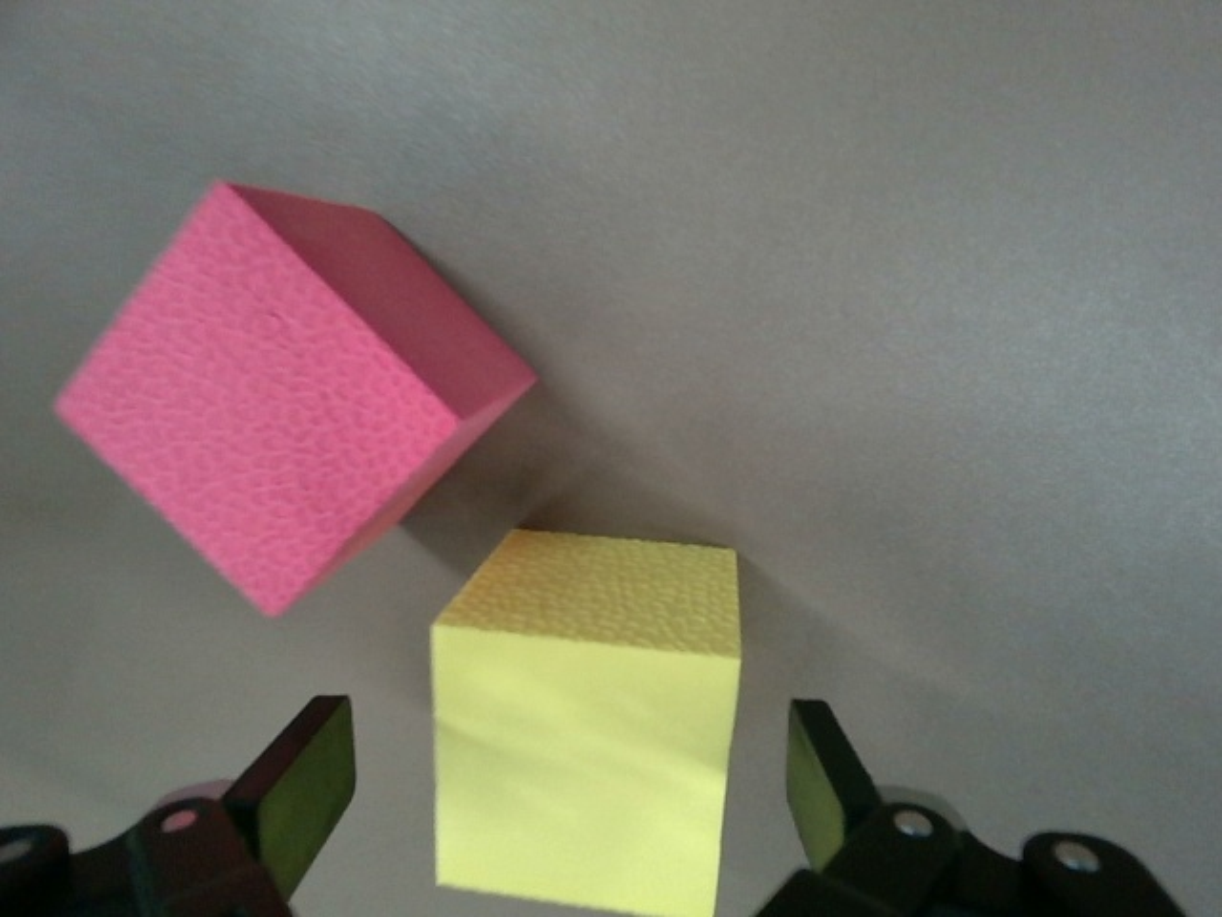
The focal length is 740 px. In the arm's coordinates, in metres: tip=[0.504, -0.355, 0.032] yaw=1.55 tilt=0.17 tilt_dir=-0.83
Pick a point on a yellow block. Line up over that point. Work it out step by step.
Yellow block: at (587, 654)
Where the gripper would land: (570, 746)
Gap right in the image ≈ 0.008 m
Gap up in the image ≈ 0.033 m
Image right, in the arm's axes = (cos(yaw), sin(yaw)) = (cos(1.55), sin(1.55)) = (0.021, 1.000)
Image up, in the arm's axes = (-sin(yaw), cos(yaw)) = (-1.000, 0.021)
Move = gap right · image right + gap up · image up = 0.008 · (0.021, 1.000) + 0.033 · (-1.000, 0.021) = (-0.033, 0.009) m
Goal = tip + move = (0.504, -0.355) + (-0.033, 0.009) = (0.471, -0.346) m
Length of the move = √((-0.033)² + 0.009²) = 0.034 m
Lined up to begin with (within 0.02 m)? 0.034 ≥ 0.02, so no
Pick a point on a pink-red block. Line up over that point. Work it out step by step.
Pink-red block: at (291, 377)
Where the gripper would land: (570, 746)
Gap right in the image ≈ -0.046 m
Gap up in the image ≈ 0.084 m
Image right, in the arm's axes = (cos(yaw), sin(yaw)) = (cos(1.55), sin(1.55)) = (0.021, 1.000)
Image up, in the arm's axes = (-sin(yaw), cos(yaw)) = (-1.000, 0.021)
Move = gap right · image right + gap up · image up = -0.046 · (0.021, 1.000) + 0.084 · (-1.000, 0.021) = (-0.085, -0.044) m
Goal = tip + move = (0.504, -0.355) + (-0.085, -0.044) = (0.419, -0.399) m
Length of the move = √((-0.085)² + (-0.044)²) = 0.096 m
Lined up to begin with (within 0.02 m)? 0.096 ≥ 0.02, so no
